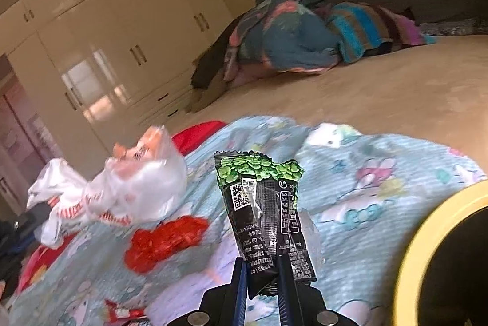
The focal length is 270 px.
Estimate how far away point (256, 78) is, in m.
1.48
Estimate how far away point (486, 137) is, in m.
0.32
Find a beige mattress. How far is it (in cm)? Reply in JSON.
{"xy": [458, 92], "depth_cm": 42.1}
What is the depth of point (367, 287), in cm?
22.2
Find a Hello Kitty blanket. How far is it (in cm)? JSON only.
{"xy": [367, 191], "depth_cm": 30.4}
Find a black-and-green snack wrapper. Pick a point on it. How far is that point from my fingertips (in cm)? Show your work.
Where the fingertips would meet: pixel (260, 278), depth ≈ 12.9 cm
Black-and-green snack wrapper: pixel (259, 189), depth ≈ 12.5 cm
Ahead = object depth - fingertip depth = 12.5 - 12.9 = -0.4 cm
Right of the fingertips ≈ -0.1 cm
Down from the fingertips ≈ -4.3 cm
Distance = √(ahead² + right² + down²) = √((-0.4)² + (-0.1)² + (-4.3)²) = 4.3 cm
